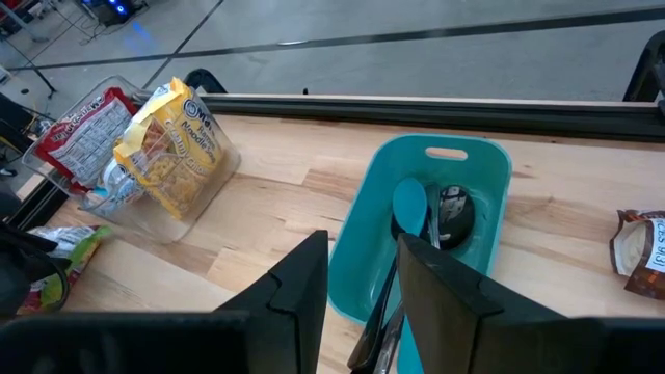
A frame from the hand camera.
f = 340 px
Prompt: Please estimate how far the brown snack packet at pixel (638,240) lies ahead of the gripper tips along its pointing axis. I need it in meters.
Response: 0.088 meters

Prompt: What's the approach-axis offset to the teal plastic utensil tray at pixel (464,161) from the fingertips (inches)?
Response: 6.6 inches

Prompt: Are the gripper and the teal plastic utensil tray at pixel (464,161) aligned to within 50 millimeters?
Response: No

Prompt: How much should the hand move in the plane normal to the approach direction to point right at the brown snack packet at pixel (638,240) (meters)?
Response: 0.179 meters to the right, 0.047 meters down

